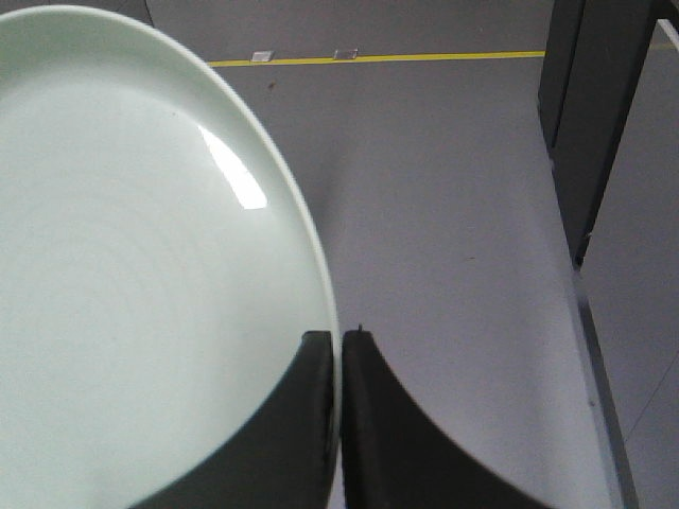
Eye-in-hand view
Measured from the camera, the plate at 139,266 is 15.5 centimeters away.
The camera sees the point at 192,489 at a depth of 6.1 centimeters.
Out of the point at 623,95 and the point at 493,182, closest to the camera is the point at 623,95.
In camera coordinates, the point at 475,418 has a depth of 117.7 centimeters.
The straight-line distance between the plate at 139,266 and the point at 418,319 is 128.2 centimeters.
The distance from the camera to the point at 418,319 minus the distance to the point at 121,490 comes out to 124.2 centimeters.
distance from the point at 522,366 to the point at 623,95 is roughly 64.3 centimeters
The 3D distance between the point at 121,490 and the point at 192,489 comes to 10.5 centimeters.
